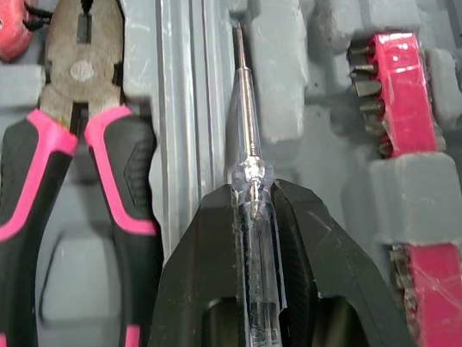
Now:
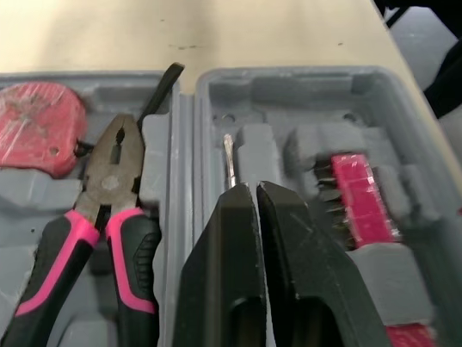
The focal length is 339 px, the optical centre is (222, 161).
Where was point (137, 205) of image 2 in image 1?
[121, 101]
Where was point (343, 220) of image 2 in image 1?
[379, 122]
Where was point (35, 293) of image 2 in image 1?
[10, 217]
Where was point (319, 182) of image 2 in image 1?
[353, 71]
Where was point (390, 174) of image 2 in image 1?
[443, 62]
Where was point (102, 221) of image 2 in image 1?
[79, 121]
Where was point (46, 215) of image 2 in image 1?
[3, 114]
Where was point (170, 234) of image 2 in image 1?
[168, 143]
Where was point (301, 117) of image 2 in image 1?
out of view
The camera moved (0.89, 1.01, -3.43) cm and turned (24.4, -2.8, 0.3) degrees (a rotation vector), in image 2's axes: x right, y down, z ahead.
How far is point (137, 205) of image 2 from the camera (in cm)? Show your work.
Match in image 1: (121, 101)
Lens distortion: small
Without the rotation = (121, 101) rotated by (-24.4, 2.8, -0.3) degrees = (138, 248)
Shift in y = 248 − 205 = 43 px
Pixels from centre = 248 − 161 = 87 px
Depth = (focal length × move down − pixels from centre × move ahead) ÷ shift = (339 × 1.01 − 87 × (-3.43)) ÷ 43 = (342.39 − (-298.41)) ÷ 43 = 640.8 ÷ 43 = 14.9 cm
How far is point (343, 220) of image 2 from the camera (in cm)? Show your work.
Match in image 1: (379, 122)
Lens distortion: small
Without the rotation = (379, 122) rotated by (-24.4, 2.8, -0.3) degrees = (407, 270)
Shift in x = 407 − 343 = 64 px
Pixels from centre = 407 − 222 = 185 px
Depth = (focal length × move right − pixels from centre × move ahead) ÷ shift = (339 × 0.89 − 185 × (-3.43)) ÷ 64 = (301.71 − (-634.55)) ÷ 64 = 936.26 ÷ 64 = 14.6 cm
